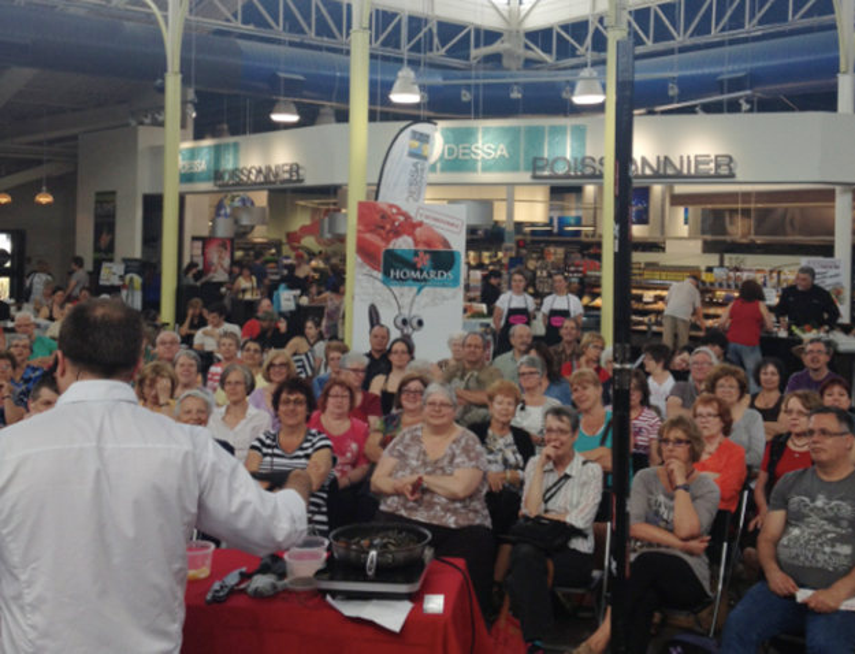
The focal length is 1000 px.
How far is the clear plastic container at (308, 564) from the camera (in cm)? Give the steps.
Edges: (283, 557), (326, 557)
Actual span ≈ 12.4 cm
Apparent span = 326 - 283 = 43 px
Depth = focal length * actual span / apparent span = 1000 * 12.4 / 43 = 288.4 cm
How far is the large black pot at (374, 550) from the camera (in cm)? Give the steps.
Edges: (332, 551), (430, 540)
Actual span ≈ 27.3 cm
Apparent span = sqrt((430 - 332)^2 + (551 - 540)^2) = 99 px
Depth = focal length * actual span / apparent span = 1000 * 27.3 / 99 = 275.8 cm
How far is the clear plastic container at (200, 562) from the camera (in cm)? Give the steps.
Edges: (200, 540), (200, 579)
Actual span ≈ 11.7 cm
Apparent span = 579 - 540 = 39 px
Depth = focal length * actual span / apparent span = 1000 * 11.7 / 39 = 300.0 cm
